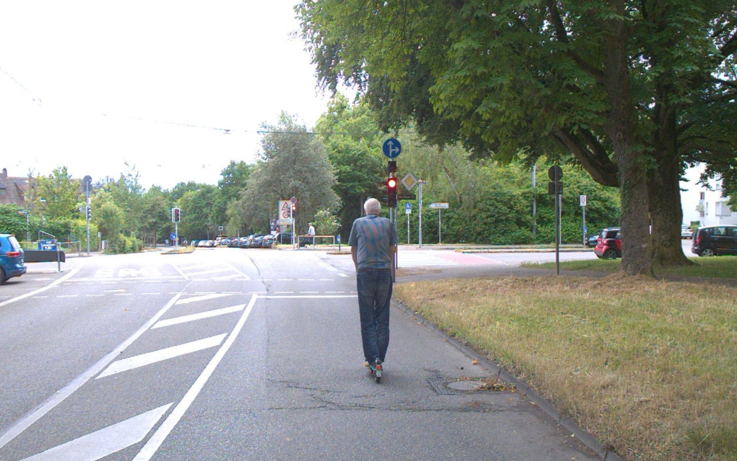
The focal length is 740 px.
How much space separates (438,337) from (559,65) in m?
6.67

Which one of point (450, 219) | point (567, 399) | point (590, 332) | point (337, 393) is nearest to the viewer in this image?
point (567, 399)

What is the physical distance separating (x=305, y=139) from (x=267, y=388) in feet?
186

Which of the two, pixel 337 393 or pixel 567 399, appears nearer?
pixel 567 399

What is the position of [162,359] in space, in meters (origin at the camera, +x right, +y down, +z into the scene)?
(-2.59, 1.54, 9.22)

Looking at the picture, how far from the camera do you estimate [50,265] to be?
110 feet

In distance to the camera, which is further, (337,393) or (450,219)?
(450,219)

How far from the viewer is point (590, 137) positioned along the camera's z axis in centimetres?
2518

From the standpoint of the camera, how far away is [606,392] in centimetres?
623

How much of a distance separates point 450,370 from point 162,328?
590 cm

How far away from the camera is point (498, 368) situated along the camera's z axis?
845 centimetres

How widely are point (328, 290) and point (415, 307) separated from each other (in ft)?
19.6

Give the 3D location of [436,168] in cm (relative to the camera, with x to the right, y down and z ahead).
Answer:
(552, -482, 6067)

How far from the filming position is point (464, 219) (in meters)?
54.9

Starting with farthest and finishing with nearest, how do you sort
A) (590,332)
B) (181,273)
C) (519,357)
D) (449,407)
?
(181,273) → (590,332) → (519,357) → (449,407)

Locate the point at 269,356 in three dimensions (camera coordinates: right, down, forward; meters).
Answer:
(-1.28, 1.54, 9.52)

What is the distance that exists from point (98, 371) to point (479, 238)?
47124 mm

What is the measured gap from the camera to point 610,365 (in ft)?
23.1

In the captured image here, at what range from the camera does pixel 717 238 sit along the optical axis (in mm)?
35798

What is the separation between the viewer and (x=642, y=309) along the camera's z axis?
35.2 feet

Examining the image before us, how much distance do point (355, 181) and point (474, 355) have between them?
62.3 m

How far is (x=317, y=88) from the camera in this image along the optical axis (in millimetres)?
26199

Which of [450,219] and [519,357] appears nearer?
[519,357]
